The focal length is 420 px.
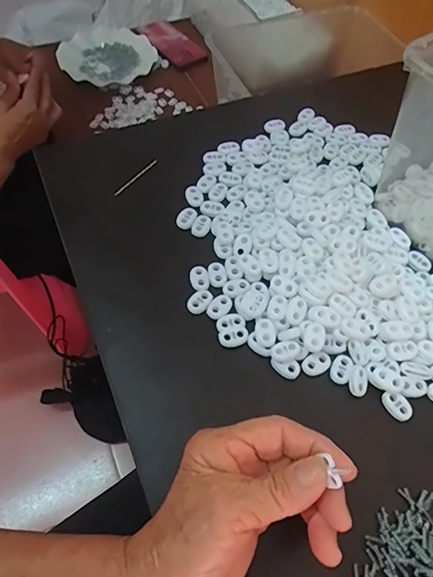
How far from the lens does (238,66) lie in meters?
0.77

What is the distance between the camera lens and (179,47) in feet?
2.93

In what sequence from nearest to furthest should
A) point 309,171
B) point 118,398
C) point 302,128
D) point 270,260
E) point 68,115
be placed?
point 118,398, point 270,260, point 309,171, point 302,128, point 68,115

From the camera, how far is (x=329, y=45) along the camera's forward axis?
0.80 m

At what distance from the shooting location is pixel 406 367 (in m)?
0.32

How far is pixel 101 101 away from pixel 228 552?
78.9cm

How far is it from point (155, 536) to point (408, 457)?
178 millimetres

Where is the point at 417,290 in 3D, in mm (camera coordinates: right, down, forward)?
(159, 2, 336)

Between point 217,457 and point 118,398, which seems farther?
point 118,398

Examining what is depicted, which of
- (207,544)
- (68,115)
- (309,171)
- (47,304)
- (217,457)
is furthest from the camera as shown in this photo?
(47,304)

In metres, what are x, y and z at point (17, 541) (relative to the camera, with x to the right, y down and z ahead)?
(-0.117, 0.149, 0.249)

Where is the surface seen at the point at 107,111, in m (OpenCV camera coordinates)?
(-0.204, -0.332, 0.795)

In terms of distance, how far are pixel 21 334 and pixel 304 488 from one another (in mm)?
1044

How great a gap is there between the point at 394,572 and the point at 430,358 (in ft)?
0.47

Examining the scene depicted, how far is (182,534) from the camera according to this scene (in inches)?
8.13

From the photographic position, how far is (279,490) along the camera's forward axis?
8.48 inches

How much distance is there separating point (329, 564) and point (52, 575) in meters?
0.15

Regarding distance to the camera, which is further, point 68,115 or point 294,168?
point 68,115

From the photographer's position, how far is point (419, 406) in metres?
0.30

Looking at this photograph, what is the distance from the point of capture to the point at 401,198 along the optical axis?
39.5 centimetres

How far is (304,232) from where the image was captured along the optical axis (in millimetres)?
372

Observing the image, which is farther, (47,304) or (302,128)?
(47,304)

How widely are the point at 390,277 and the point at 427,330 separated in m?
0.05
